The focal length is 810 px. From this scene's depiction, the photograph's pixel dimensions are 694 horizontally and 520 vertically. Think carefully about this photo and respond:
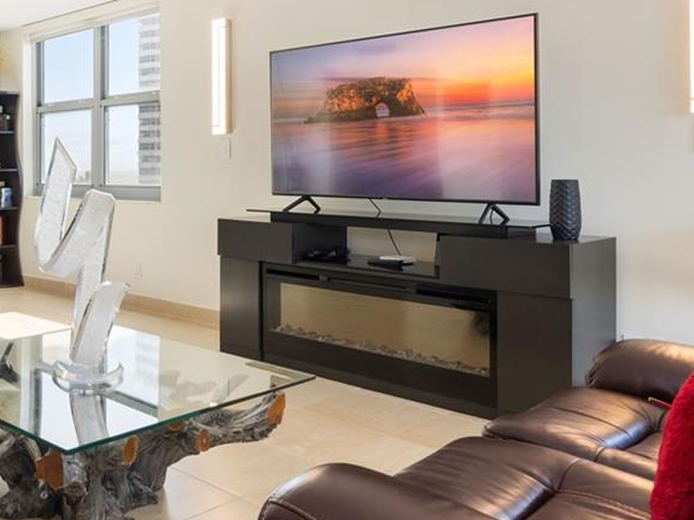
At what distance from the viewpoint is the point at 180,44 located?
18.0ft

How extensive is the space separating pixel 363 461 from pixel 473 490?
1.43m

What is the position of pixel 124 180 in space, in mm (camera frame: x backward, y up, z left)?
(-6067, 608, 1716)

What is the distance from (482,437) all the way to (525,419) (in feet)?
0.45

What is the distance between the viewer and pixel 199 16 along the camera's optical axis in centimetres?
537

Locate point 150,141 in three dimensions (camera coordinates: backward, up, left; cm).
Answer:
(-592, 89, 148)

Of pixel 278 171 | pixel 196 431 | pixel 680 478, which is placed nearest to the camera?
pixel 680 478

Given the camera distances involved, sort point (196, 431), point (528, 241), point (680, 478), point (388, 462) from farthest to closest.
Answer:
1. point (528, 241)
2. point (388, 462)
3. point (196, 431)
4. point (680, 478)

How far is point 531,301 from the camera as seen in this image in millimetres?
3797

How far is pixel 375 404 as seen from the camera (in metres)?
4.00

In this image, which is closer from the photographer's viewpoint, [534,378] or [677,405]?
[677,405]

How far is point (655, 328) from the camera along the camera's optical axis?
13.4 ft

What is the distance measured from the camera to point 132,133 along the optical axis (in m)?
6.02

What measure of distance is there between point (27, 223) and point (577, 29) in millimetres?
4604

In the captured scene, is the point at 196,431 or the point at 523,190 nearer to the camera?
the point at 196,431

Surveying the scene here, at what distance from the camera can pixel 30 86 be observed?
21.6 feet

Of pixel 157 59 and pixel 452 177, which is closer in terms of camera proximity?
pixel 452 177

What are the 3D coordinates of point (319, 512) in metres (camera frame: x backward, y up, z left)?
(-1.28, -0.37, 0.06)

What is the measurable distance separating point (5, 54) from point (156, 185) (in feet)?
7.30

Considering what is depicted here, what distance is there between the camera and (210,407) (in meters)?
2.33

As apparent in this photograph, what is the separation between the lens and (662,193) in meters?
4.02

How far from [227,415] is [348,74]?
2.36m

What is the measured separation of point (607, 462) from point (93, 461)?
50.0 inches
